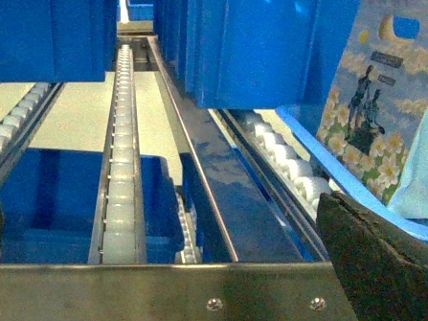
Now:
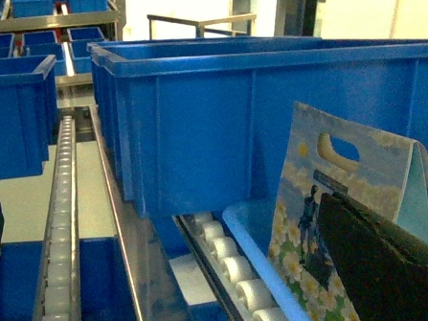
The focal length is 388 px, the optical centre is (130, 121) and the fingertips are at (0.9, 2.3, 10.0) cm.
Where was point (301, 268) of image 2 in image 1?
[345, 144]
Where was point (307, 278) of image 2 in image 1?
[350, 150]
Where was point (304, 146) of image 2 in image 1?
[366, 33]
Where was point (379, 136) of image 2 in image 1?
out of view
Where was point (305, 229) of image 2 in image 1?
[355, 107]
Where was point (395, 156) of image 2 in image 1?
out of view
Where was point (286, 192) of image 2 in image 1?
[341, 79]
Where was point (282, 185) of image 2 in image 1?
[338, 74]
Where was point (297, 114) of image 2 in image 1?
[363, 4]
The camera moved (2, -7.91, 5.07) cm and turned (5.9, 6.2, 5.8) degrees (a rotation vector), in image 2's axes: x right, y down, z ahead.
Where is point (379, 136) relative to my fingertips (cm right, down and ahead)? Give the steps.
Same point in image 1: out of view, so can't triangulate
Depth ≈ 22.6 cm
Right of the camera ≈ 14.7 cm
Down from the camera ≈ 0.9 cm
From the fingertips = (right, down, depth) - fingertips = (14.7, 0.9, 22.6) - (0.9, 2.3, 10.0) = (13.8, -1.4, 12.6) cm
Between the fingers? no
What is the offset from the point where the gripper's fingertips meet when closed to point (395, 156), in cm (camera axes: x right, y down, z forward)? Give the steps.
Same point in image 1: out of view, so can't triangulate
Depth ≈ 21.5 cm
Right of the camera ≈ 14.9 cm
Down from the camera ≈ 1.9 cm
From the fingertips = (right, down, depth) - fingertips = (14.9, 1.9, 21.5) - (0.9, 2.3, 10.0) = (14.0, -0.4, 11.5) cm
Between the fingers? no
